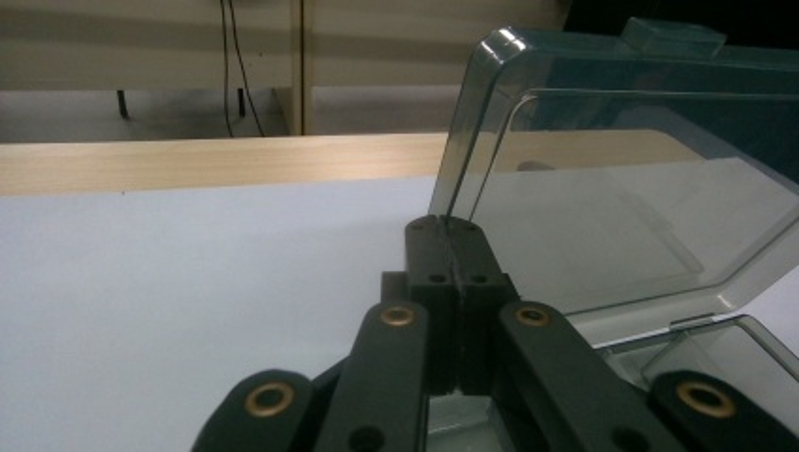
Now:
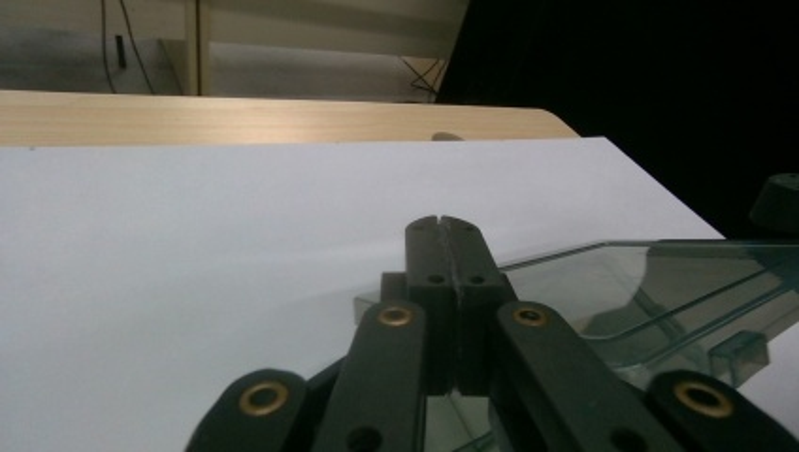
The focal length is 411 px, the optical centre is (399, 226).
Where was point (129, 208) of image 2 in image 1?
[194, 248]
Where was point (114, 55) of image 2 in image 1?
[235, 105]
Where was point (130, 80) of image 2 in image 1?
[246, 125]
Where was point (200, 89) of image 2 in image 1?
[303, 129]
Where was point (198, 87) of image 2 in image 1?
[302, 128]
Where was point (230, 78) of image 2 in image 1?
[331, 118]
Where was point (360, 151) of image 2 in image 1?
[433, 185]
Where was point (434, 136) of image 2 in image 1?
[520, 166]
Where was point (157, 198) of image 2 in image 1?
[221, 238]
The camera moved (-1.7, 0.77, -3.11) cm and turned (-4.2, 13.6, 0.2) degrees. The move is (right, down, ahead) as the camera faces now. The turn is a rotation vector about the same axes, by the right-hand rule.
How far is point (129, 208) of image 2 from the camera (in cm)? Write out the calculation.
In image 1: (194, 248)
Lens distortion: small
Without the rotation = (194, 248) rotated by (4.2, -13.6, -0.2) degrees = (53, 220)
Parallax in x = 53 - 129 = -76 px
Pixels from centre = 53 - 399 = -346 px
Depth = (focal length · move right - pixels from centre · move ahead) / parallax = (411 · (-1.7) - (-346) · (-3.11)) / (-76) = (-698.7 - 1076.06) / (-76) = -1774.76 / (-76) = 23.4 cm
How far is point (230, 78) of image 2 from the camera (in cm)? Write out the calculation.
In image 1: (331, 118)
Lens distortion: small
Without the rotation = (331, 118) rotated by (4.2, -13.6, -0.2) degrees = (221, 76)
Parallax in x = 221 - 230 = -9 px, too small to triangulate
Estimated depth ≈ 164.1 cm
